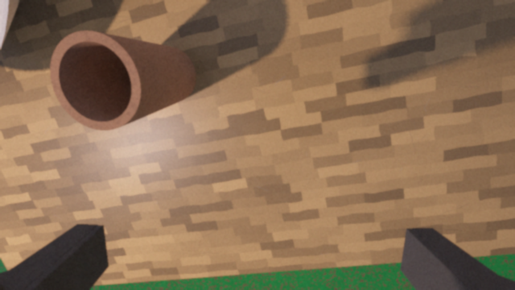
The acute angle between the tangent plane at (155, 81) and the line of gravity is 2 deg.
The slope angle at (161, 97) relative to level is 88 deg.
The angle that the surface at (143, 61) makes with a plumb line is 1 deg.
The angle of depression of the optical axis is 71 deg.
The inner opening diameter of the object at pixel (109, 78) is 0.034 meters.
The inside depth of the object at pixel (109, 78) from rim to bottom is 0.068 meters.
